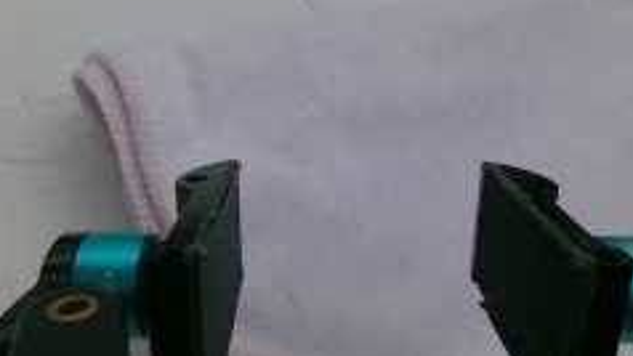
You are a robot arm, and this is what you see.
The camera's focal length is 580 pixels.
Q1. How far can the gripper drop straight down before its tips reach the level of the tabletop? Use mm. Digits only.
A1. 48

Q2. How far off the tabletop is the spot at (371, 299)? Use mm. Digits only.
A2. 0

